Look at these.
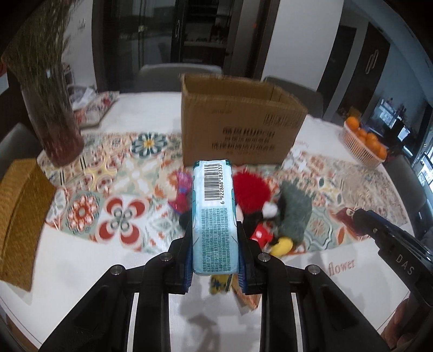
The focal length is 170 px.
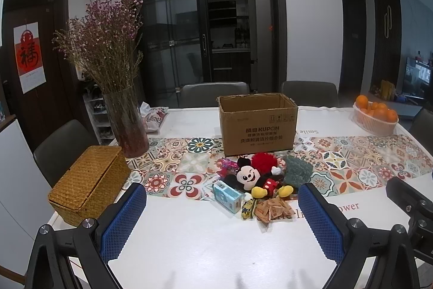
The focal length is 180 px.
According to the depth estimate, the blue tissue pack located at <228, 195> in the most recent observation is 38.7 cm from the camera.
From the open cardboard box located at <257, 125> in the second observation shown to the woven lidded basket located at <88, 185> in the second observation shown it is 49.7 cm.
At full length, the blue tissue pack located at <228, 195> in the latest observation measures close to 7.9 cm.
